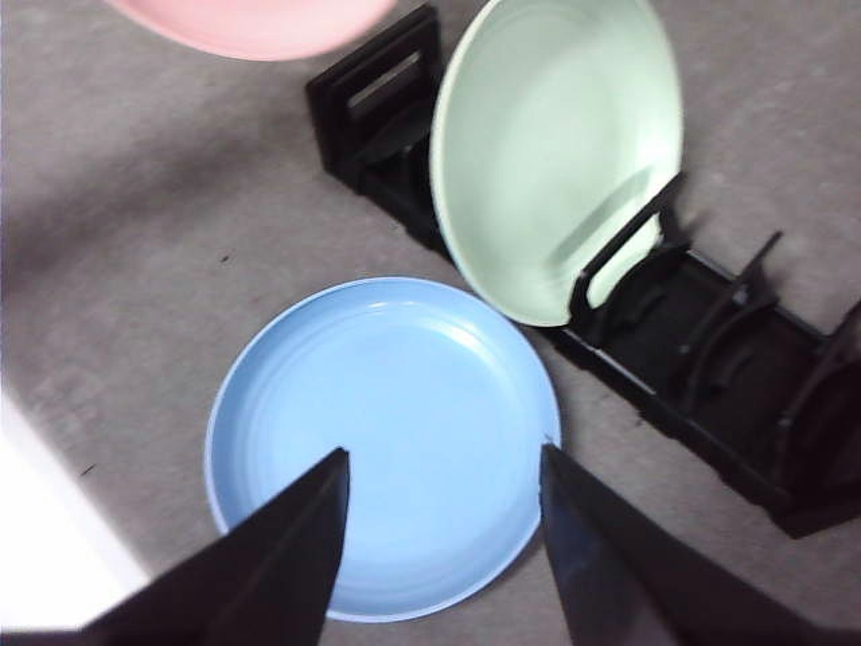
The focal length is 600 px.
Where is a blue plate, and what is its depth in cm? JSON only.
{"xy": [398, 370], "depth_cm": 38.1}
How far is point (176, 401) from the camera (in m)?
0.380
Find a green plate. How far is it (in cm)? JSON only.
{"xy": [557, 133], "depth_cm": 37.3}
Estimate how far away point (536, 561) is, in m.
0.335
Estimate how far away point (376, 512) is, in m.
0.342
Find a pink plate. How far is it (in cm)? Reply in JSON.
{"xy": [256, 30], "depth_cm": 33.0}
